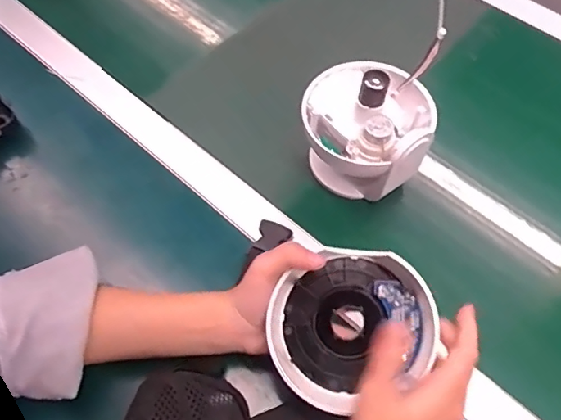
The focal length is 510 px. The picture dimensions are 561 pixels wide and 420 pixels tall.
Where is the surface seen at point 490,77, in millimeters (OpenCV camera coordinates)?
(241, -152, 604)

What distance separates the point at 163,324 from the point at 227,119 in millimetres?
520

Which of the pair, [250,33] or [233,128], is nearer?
[250,33]

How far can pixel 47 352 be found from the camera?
35.2 cm

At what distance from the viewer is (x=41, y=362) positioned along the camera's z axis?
0.35m

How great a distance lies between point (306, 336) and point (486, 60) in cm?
40.6

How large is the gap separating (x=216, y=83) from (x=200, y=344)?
47.8 cm

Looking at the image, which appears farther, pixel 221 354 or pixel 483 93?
pixel 483 93

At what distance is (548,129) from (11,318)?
63.1cm

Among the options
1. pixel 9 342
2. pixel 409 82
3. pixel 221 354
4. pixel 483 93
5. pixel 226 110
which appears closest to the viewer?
pixel 9 342

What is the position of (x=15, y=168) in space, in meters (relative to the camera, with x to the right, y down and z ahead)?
(-0.277, -0.044, 0.513)

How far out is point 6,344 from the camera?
347mm

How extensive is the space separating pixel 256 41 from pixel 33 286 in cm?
49.5

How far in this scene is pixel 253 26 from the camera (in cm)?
71.0

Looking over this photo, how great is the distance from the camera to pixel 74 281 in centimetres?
37.0

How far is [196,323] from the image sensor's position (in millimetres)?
377

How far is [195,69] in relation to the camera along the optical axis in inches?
28.82

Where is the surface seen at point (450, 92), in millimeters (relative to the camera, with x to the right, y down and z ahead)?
(196, -135, 604)

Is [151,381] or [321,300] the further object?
[321,300]

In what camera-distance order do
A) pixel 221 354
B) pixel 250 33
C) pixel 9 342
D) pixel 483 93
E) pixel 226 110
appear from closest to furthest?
pixel 9 342
pixel 221 354
pixel 483 93
pixel 250 33
pixel 226 110

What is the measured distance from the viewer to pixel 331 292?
1.275 feet

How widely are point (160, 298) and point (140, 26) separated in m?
0.55

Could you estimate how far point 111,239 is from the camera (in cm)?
54.3
